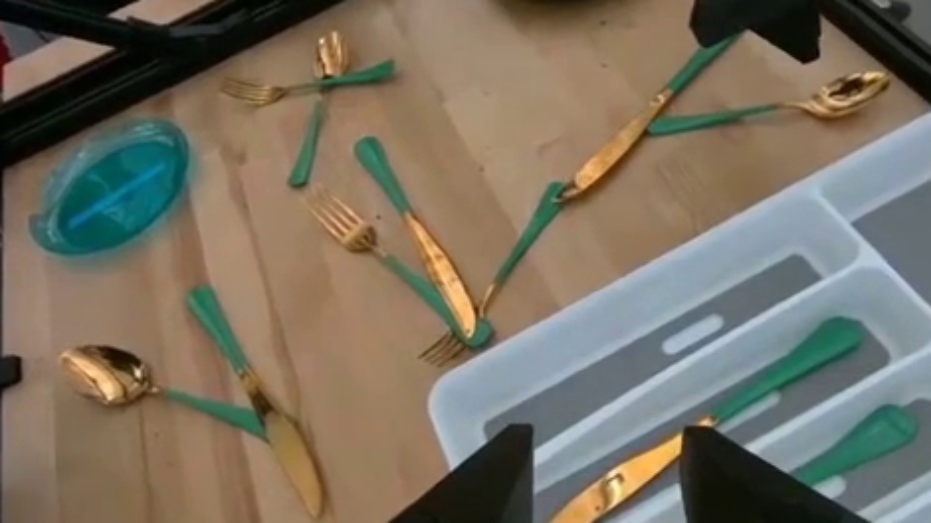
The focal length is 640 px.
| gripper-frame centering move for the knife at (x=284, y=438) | 188 millimeters to the left, 158 millimeters down |
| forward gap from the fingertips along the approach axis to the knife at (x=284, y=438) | 281 millimeters |
